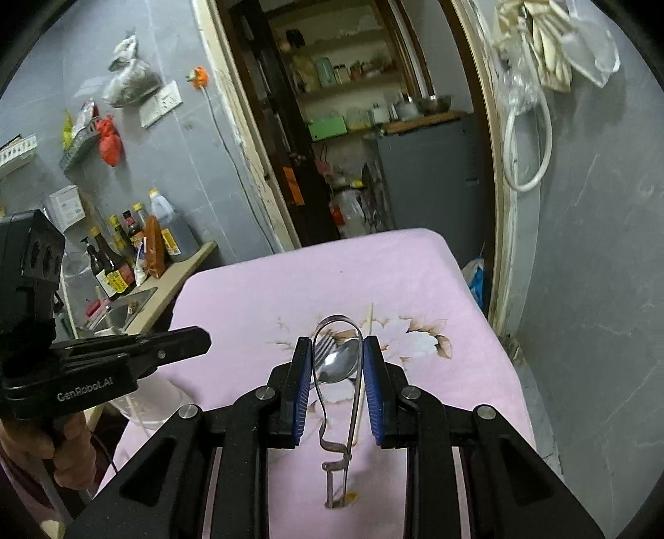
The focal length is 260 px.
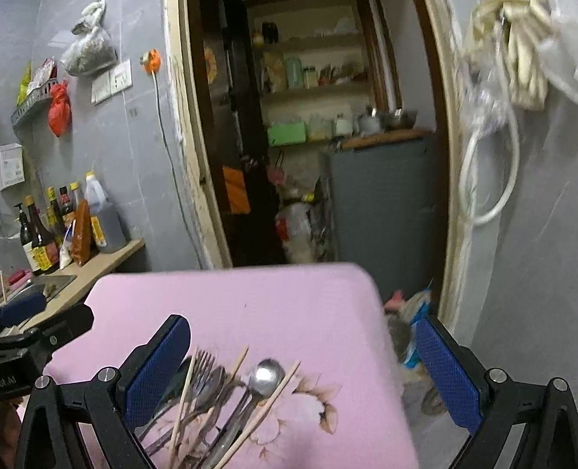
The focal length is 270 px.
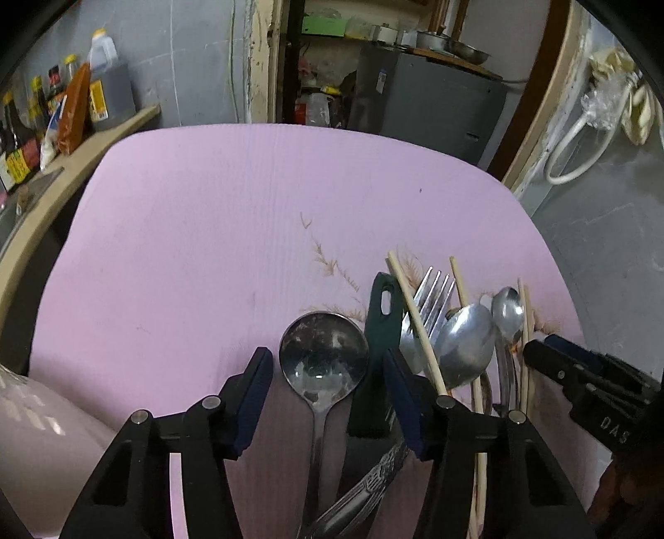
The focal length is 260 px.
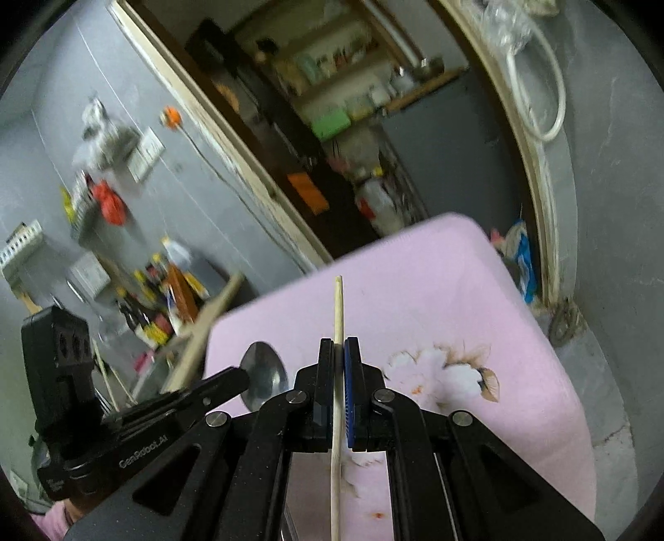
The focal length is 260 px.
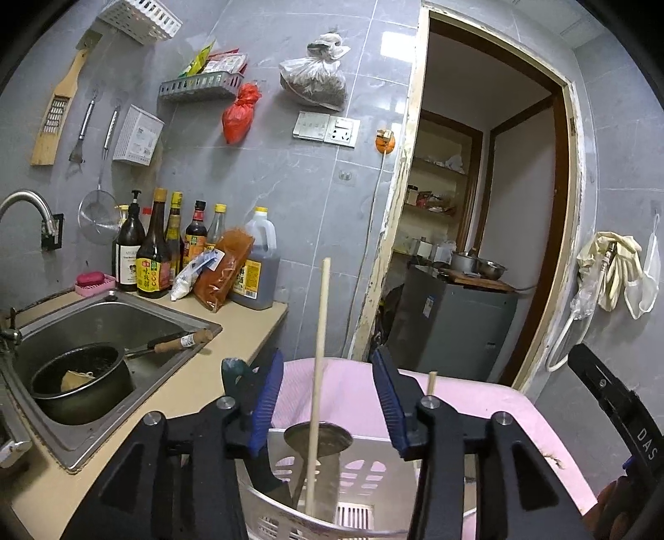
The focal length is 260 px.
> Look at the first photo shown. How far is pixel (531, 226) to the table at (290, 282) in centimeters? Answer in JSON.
{"answer_cm": 77.5}
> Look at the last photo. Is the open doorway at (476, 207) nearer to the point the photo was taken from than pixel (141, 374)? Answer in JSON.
{"answer": false}
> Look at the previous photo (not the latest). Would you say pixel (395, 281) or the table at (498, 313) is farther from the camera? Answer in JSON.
{"answer": "pixel (395, 281)"}
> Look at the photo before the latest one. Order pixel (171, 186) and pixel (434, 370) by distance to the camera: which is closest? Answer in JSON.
{"answer": "pixel (434, 370)"}
